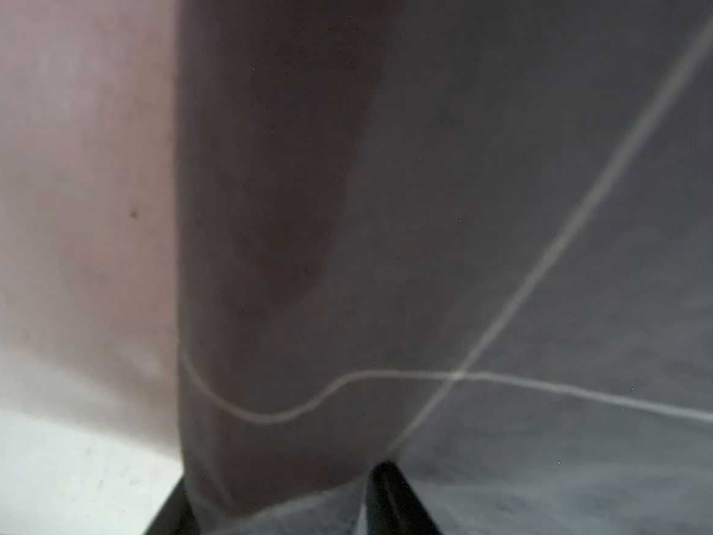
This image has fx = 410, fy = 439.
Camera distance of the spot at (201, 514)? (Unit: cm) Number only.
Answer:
7.6
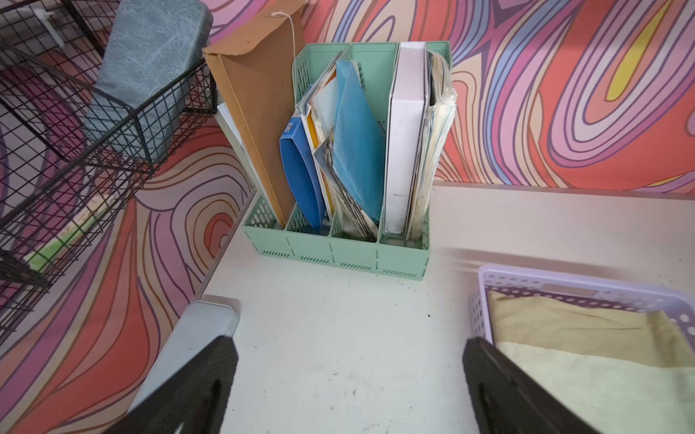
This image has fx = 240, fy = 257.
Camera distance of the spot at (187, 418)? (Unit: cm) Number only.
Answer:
7.3
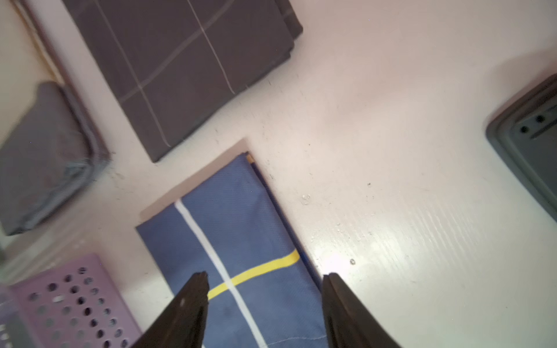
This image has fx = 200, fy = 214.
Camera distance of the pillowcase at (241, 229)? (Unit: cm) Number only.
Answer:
21.4
